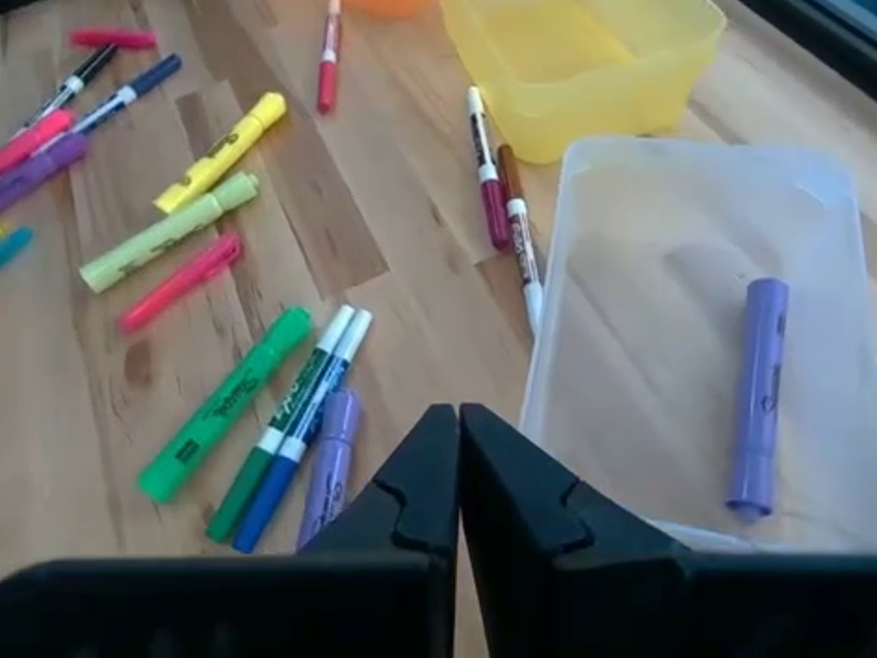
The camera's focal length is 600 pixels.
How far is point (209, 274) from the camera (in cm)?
36.4
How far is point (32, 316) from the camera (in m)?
0.367
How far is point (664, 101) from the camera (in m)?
0.353
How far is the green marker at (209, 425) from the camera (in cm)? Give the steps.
Physical size ≈ 12.0 cm
Endpoints: (148, 496), (308, 312)
Size in the image = √((308 − 148)² + (496 − 312)²) = 244 px
Distance from the camera = focal length × physical size / size in the image = 600 × 12.0 / 244 = 29.5 cm
